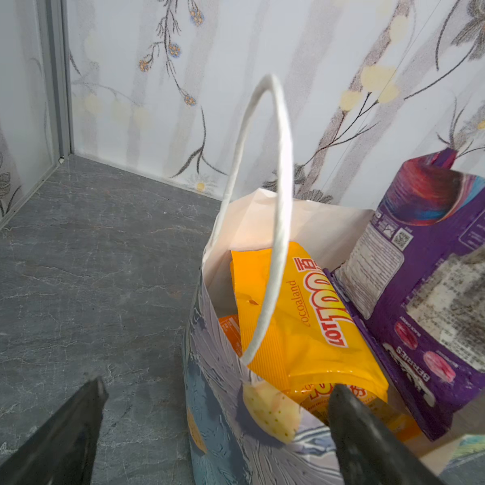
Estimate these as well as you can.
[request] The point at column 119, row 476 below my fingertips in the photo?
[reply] Yes.
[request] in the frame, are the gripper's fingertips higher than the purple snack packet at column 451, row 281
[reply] No.
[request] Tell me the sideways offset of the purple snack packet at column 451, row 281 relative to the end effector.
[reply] 5.8 inches right.
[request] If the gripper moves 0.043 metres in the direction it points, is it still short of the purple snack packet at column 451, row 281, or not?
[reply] Yes.
